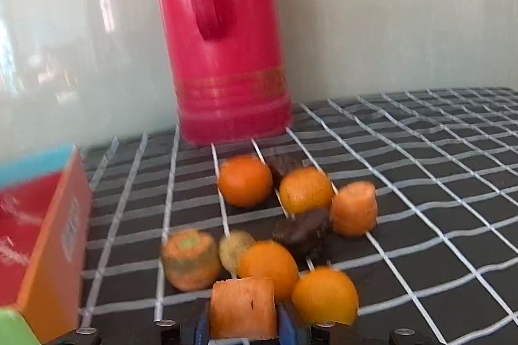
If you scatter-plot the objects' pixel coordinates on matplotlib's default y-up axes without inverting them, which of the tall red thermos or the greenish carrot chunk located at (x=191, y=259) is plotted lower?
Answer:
The tall red thermos
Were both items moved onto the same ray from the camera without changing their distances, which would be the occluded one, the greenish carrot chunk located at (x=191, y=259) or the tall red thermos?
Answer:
The tall red thermos
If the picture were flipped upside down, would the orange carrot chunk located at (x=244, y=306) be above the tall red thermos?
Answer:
Yes
